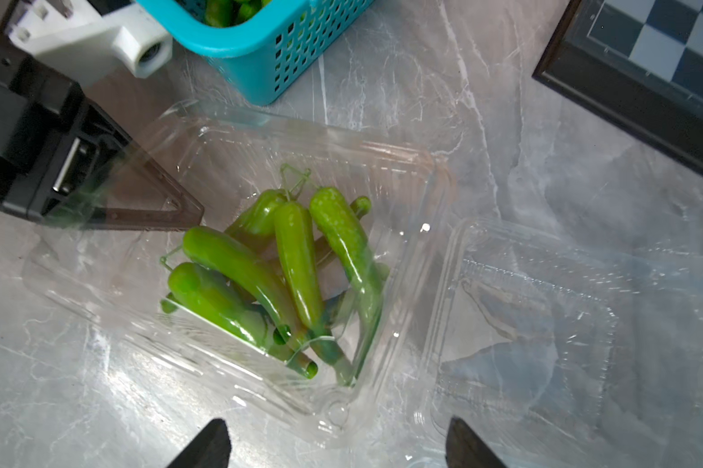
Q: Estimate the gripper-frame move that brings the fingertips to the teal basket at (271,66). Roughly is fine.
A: Left: 5cm; up: 11cm; forward: 18cm.
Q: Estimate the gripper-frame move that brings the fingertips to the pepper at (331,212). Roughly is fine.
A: Left: 0cm; up: 3cm; forward: 11cm.
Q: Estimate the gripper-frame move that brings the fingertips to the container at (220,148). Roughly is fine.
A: Left: 10cm; up: 5cm; forward: 20cm.
